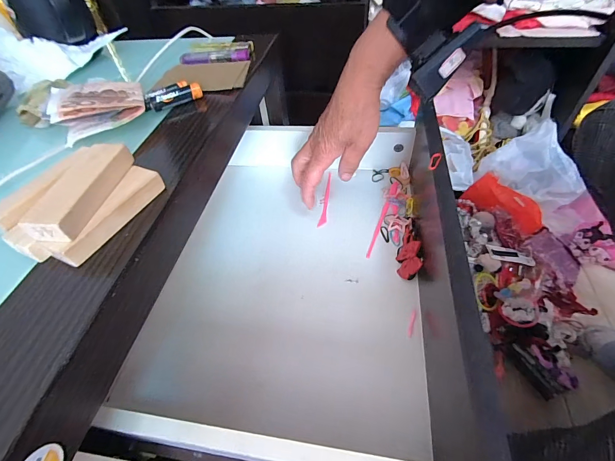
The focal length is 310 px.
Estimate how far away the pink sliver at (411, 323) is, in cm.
31.2
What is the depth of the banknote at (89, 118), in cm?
28.2
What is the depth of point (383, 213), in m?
0.396
